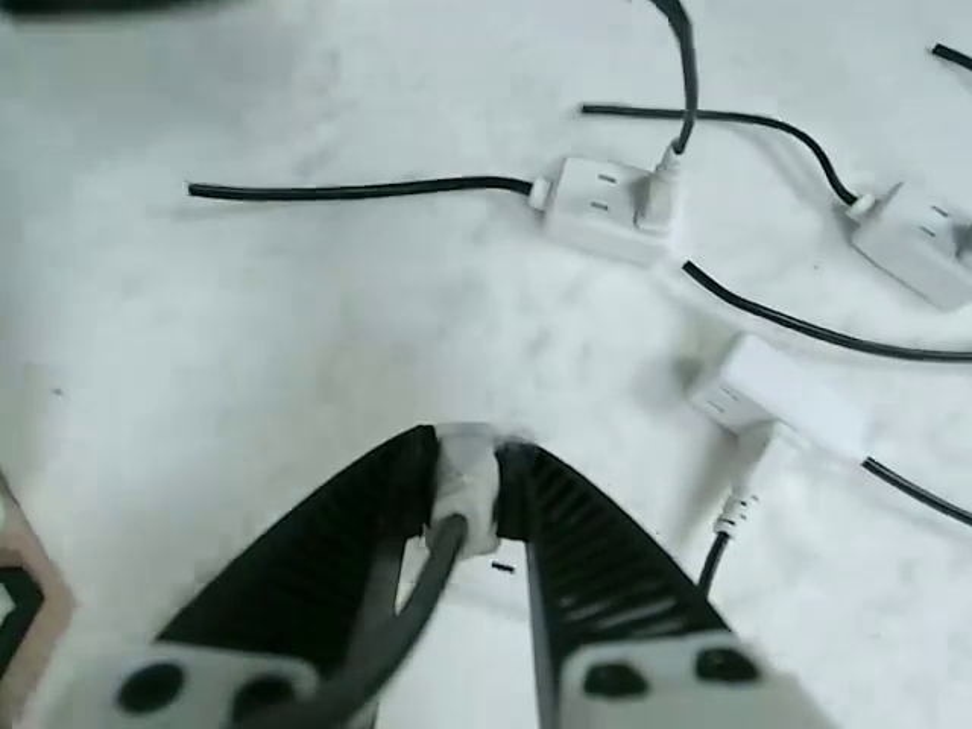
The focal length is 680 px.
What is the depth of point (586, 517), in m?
0.11
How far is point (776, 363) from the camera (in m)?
0.22
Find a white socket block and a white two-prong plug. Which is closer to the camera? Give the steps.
White socket block: at (597, 199), depth ≈ 25.3 cm
White two-prong plug: at (462, 489), depth ≈ 12.2 cm
Compare the depths: 12.2 < 25.3
Closer: white two-prong plug
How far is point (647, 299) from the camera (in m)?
0.26
